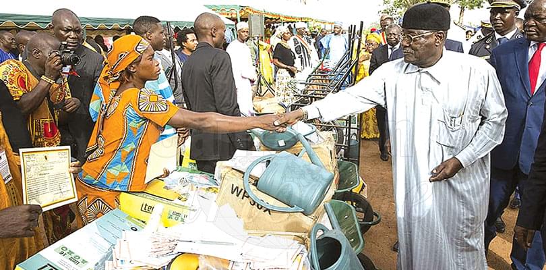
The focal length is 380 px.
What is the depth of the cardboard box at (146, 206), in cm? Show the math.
Edges: (118, 198), (186, 218)
Real span ≈ 35.1 cm
Span in pixels = √((186 − 118)² + (218 − 198)²) = 71 px
Depth = focal length × real span ÷ span in pixels = 380 × 35.1 ÷ 71 = 187.9 cm
